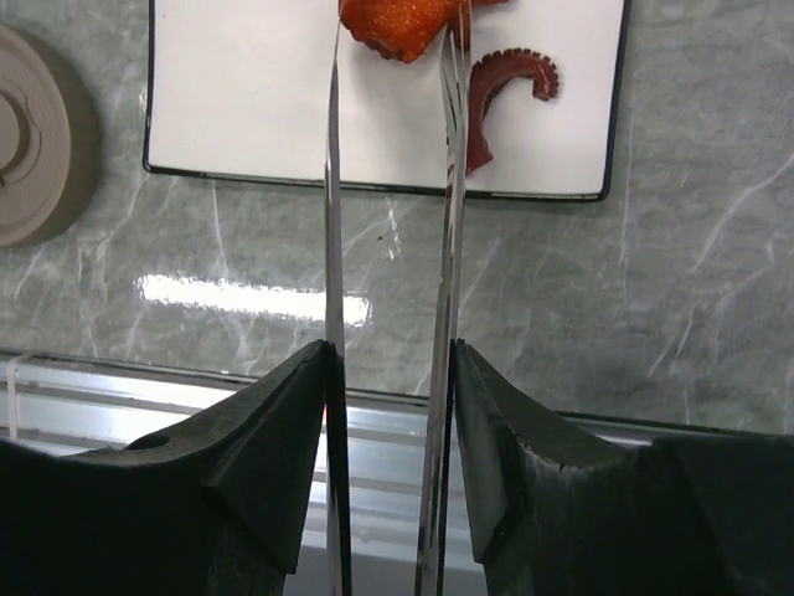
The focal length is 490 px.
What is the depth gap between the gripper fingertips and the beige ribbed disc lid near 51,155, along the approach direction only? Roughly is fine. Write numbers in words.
thirteen centimetres
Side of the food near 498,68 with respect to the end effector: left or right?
right
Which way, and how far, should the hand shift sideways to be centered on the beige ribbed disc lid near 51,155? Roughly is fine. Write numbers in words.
left eighteen centimetres
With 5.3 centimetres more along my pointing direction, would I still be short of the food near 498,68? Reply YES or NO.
YES
